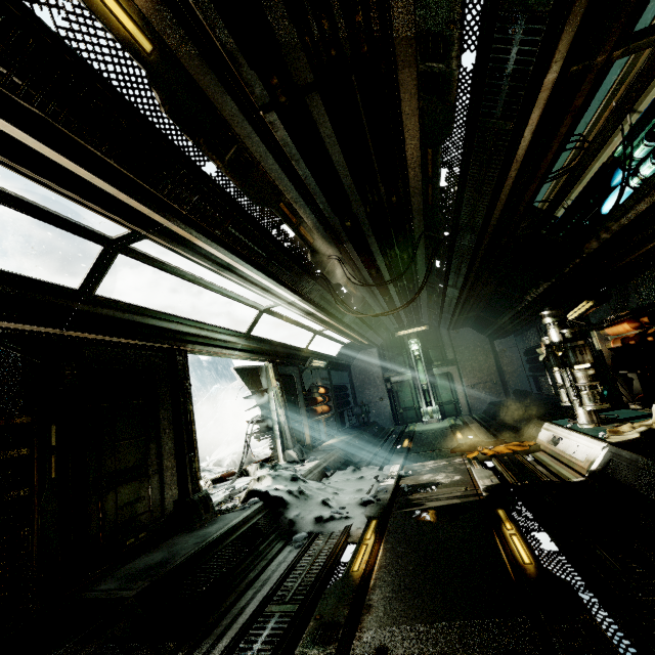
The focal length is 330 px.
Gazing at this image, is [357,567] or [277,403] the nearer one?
[357,567]

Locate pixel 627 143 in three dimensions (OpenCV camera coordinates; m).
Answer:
(3.79, -2.32, 4.13)

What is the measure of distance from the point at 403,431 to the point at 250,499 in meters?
9.92

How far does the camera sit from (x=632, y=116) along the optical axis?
13.1ft

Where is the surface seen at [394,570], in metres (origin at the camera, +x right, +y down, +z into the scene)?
(0.71, 2.59, 3.49)

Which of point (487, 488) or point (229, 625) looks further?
point (487, 488)

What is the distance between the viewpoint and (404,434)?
42.0 feet

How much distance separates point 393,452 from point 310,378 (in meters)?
3.65

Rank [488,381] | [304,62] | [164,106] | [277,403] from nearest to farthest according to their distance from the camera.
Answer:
[164,106]
[304,62]
[277,403]
[488,381]

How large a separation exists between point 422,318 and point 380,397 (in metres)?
4.52

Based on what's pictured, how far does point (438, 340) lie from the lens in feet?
53.3

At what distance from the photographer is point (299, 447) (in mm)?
8633

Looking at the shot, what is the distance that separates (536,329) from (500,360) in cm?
352

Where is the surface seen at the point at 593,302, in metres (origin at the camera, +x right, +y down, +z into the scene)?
(5.72, -0.54, 7.05)

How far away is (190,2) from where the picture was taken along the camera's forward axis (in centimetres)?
248

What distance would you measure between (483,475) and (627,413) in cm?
373

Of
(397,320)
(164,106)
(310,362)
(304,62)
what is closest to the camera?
(164,106)

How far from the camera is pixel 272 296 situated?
652 centimetres

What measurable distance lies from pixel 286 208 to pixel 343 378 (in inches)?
480

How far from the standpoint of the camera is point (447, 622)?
2.61 metres

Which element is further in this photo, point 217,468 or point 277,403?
point 217,468

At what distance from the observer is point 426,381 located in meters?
15.8

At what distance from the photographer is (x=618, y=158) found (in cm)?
440
